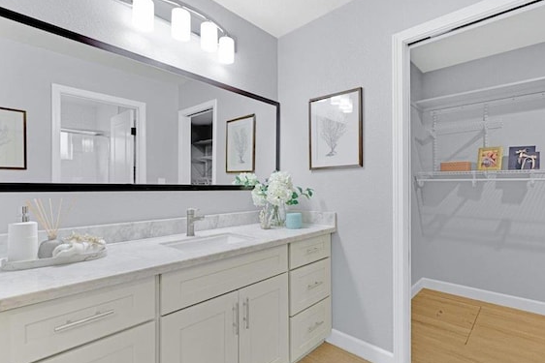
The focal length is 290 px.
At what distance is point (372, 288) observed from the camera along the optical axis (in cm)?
190

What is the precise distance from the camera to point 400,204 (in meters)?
1.76

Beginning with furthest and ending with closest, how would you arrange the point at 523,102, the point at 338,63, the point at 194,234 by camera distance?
1. the point at 523,102
2. the point at 338,63
3. the point at 194,234

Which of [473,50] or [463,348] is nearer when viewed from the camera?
[463,348]

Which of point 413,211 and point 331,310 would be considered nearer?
point 331,310

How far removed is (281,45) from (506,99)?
6.93 ft

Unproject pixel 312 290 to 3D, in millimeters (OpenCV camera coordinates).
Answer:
(274, 738, 1933)

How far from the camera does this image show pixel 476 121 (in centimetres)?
279

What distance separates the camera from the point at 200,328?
1300 mm

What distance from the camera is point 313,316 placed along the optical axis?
1.94m

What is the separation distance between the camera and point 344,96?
2.05 m

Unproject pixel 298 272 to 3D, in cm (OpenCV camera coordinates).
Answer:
(17, 58, 182)

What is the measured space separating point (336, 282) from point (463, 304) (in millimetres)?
1555

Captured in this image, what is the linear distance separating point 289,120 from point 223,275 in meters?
1.46

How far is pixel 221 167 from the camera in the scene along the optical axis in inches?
83.4

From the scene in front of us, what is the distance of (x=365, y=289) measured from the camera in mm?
1938

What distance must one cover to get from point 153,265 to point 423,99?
3.19 metres

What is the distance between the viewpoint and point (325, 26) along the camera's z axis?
2.21m

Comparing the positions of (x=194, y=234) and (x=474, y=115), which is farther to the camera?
(x=474, y=115)

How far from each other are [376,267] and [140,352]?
1.42 metres

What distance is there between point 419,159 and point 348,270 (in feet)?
5.41

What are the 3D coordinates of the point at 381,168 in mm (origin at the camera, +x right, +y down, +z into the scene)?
(711, -81, 1864)

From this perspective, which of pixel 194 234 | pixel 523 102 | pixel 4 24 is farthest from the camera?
pixel 523 102
